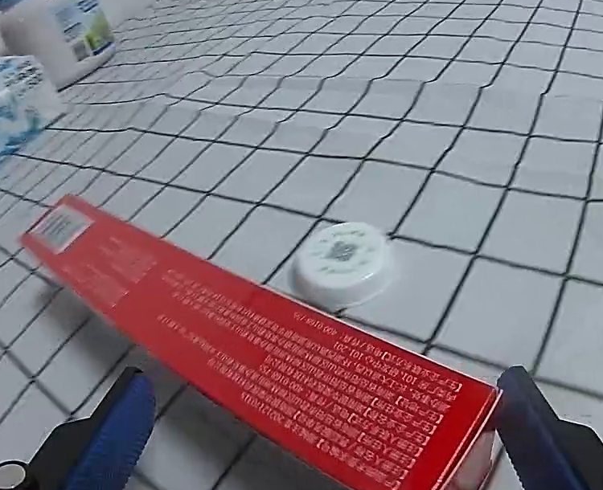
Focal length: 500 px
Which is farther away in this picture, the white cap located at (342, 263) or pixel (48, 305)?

pixel (48, 305)

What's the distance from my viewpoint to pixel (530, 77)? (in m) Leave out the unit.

0.289

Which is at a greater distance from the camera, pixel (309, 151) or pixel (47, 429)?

pixel (309, 151)

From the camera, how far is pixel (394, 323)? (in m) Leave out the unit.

0.180

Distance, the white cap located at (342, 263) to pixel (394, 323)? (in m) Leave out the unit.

0.032

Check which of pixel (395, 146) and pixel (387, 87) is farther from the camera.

pixel (387, 87)

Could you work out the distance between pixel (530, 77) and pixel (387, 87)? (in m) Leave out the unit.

0.097

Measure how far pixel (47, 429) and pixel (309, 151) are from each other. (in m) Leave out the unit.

0.203

